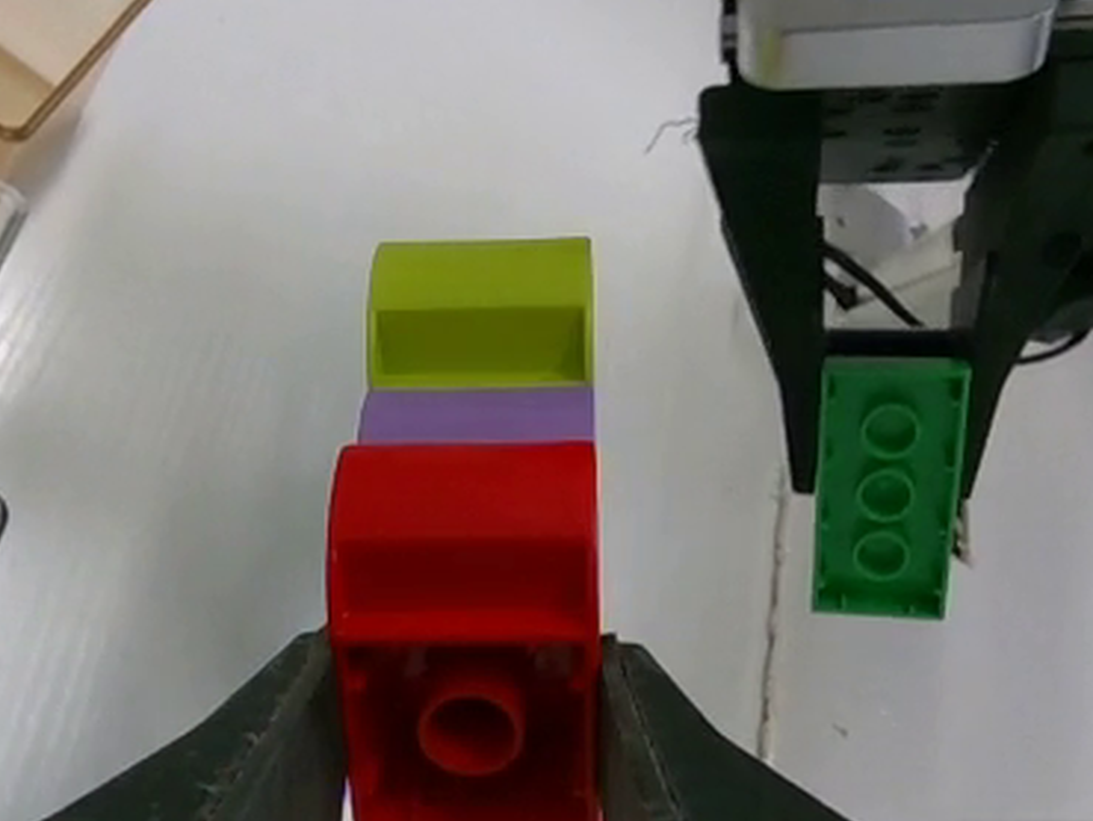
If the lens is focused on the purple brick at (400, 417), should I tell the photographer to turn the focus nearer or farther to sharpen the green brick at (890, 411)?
farther
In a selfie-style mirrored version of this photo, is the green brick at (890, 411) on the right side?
no
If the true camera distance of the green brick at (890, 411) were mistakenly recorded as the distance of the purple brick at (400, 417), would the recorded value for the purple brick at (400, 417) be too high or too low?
too high
